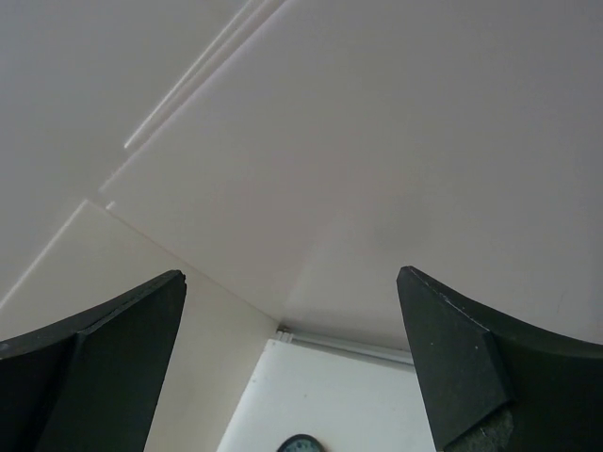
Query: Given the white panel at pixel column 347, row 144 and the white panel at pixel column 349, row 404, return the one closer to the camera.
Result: the white panel at pixel column 347, row 144
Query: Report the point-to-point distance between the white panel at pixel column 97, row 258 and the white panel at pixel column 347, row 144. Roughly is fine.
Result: 59 cm
